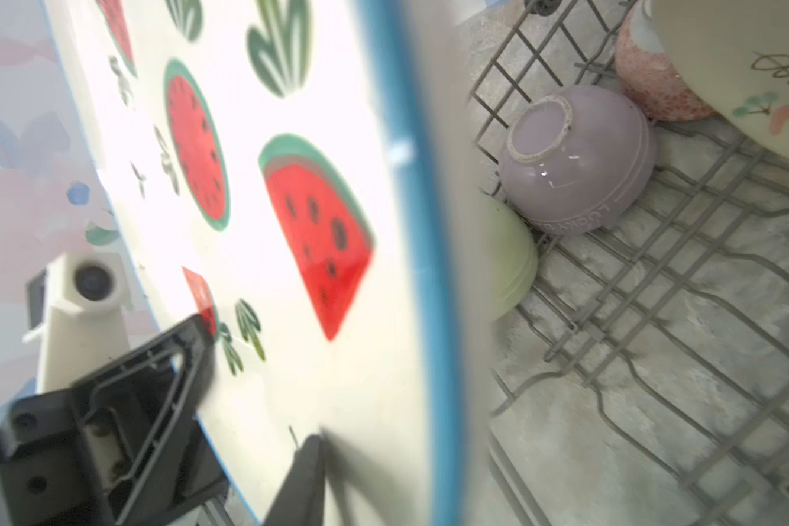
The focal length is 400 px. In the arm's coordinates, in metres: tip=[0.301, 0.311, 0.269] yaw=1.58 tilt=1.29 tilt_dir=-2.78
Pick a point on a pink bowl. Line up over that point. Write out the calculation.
Pink bowl: pixel (579, 155)
Where the gripper would land: (688, 514)
Error right in the picture ≈ 0.039 m (measured parallel to the ground, though from here the point appears left of the landing spot)
Error up in the picture ≈ 0.192 m
Picture right, in the arm's axes = (cos(yaw), sin(yaw)) = (cos(1.58), sin(1.58)) = (-0.009, 1.000)
Picture up, in the arm's axes = (-sin(yaw), cos(yaw)) = (-1.000, -0.009)
Move = error right × picture right + error up × picture up = 0.039 × (-0.009, 1.000) + 0.192 × (-1.000, -0.009) = (-0.192, 0.037) m
New position = tip + move = (0.301, 0.311) + (-0.192, 0.037) = (0.109, 0.348) m
Length of the move = √((-0.192)² + 0.037²) = 0.196 m
Lined up to begin with (within 0.02 m)? 0.196 ≥ 0.02, so no
